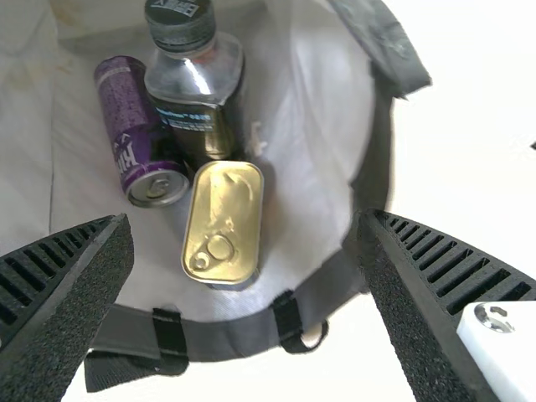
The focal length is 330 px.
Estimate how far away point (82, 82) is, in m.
0.370
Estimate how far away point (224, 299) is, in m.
0.268
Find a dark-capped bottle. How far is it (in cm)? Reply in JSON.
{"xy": [198, 85], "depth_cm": 19.8}
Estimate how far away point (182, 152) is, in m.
0.271
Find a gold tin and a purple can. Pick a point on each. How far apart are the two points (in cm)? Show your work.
Gold tin: pixel (225, 220), depth ≈ 24.8 cm
Purple can: pixel (136, 126), depth ≈ 27.7 cm
Difference across the image ≈ 11.2 cm
Depth difference = 27.7 - 24.8 = 2.9 cm
Distance = √(difference across the image² + depth difference²) = √(11.2² + 2.9²) = 11.6 cm
